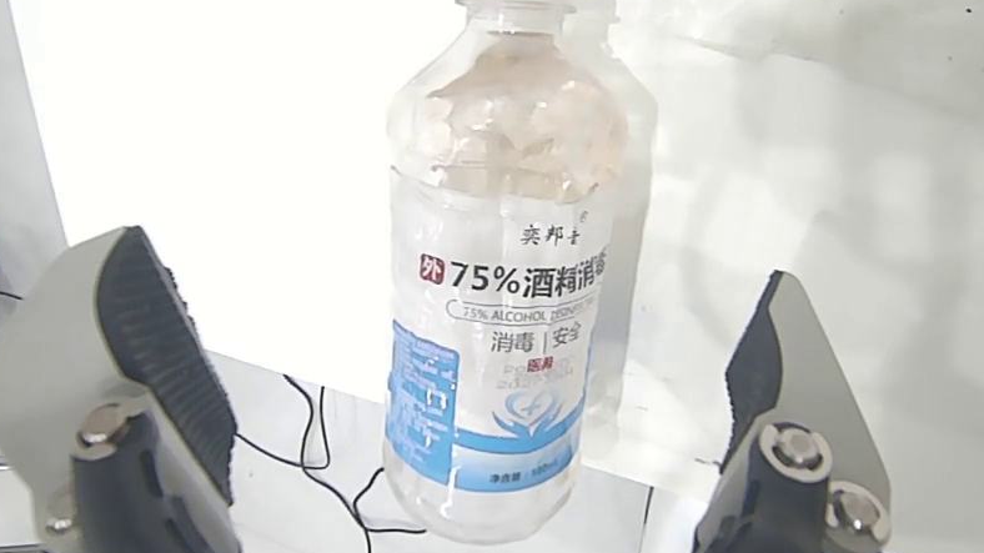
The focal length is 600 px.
What's the depth of the white label at <498, 285> in this frame (inches)? Roughly is fine. Format: JSON Answer: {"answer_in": 6}
Width across the white label at <498, 285>, please. (Unit: inches) Roughly is fine. Format: JSON Answer: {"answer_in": 2}
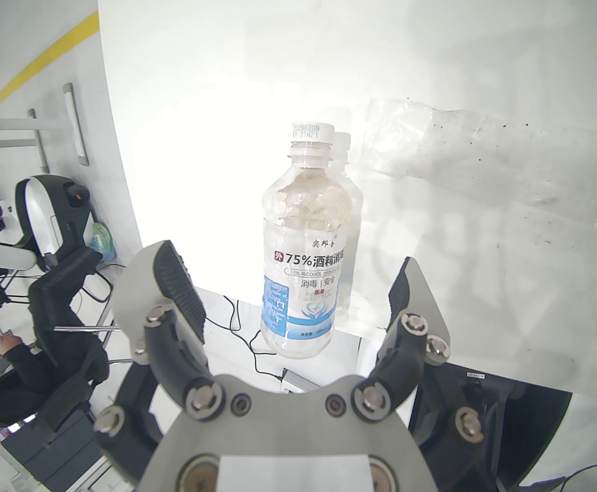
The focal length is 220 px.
What's the depth of the white label at <303, 262> in this frame (inches)? Roughly is fine. Format: JSON Answer: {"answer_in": 6}
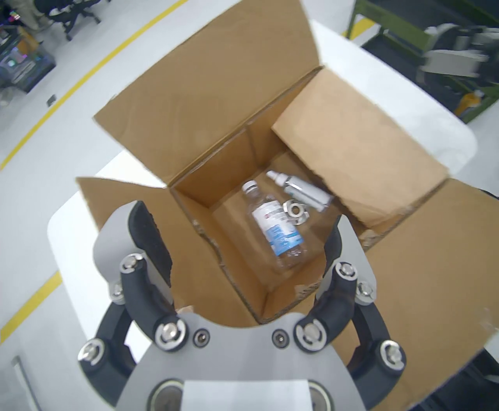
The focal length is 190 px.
What's the depth of the blue-and-white label at <283, 236> in this frame (inches)? Roughly is fine. Format: JSON Answer: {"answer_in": 13}
